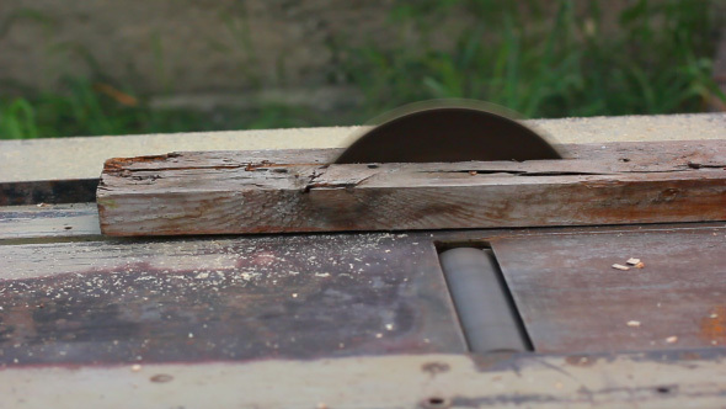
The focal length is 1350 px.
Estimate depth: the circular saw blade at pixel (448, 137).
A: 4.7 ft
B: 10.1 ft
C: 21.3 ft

A

